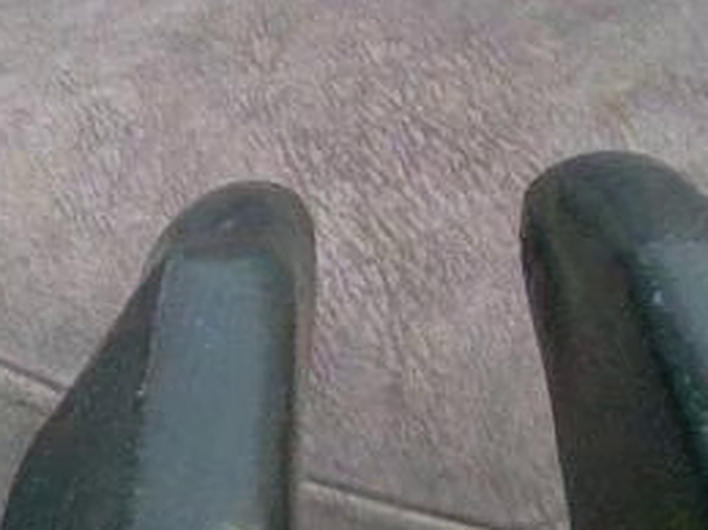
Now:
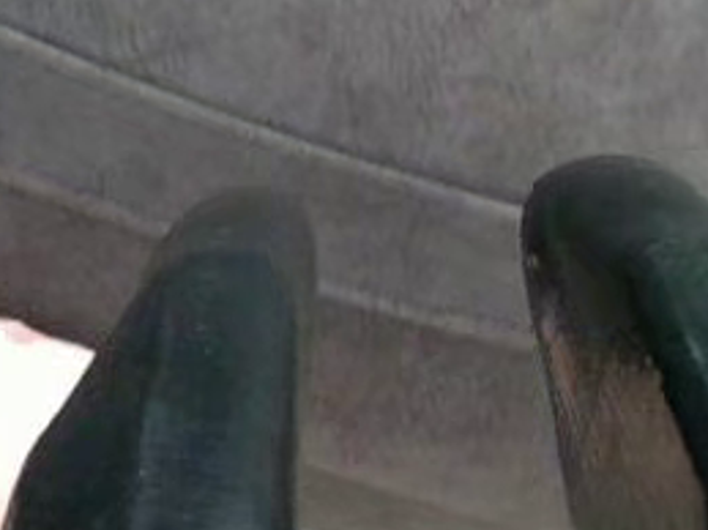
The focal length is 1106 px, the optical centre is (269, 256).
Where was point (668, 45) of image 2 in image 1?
out of view
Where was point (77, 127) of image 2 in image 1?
out of view
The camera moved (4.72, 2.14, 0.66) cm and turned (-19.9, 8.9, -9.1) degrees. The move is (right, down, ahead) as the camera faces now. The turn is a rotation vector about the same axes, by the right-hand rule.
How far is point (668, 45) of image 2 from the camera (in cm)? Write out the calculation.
Match in image 1: out of view, so can't triangulate
Depth by eye ≈ 24.5 cm
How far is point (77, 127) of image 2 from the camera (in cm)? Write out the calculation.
Match in image 1: out of view, so can't triangulate
Depth by eye ≈ 25.2 cm
